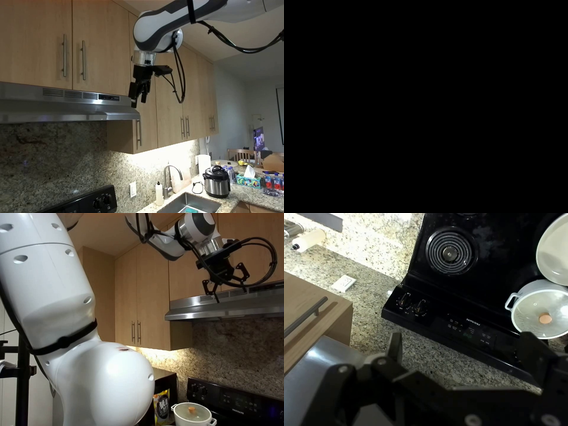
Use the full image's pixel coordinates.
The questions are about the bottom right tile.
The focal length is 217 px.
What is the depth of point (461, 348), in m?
0.92
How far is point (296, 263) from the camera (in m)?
1.05
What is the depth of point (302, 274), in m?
1.01
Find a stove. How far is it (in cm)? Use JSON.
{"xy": [490, 257], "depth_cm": 93.2}
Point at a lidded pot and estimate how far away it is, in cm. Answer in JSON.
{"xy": [546, 304], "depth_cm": 87.1}
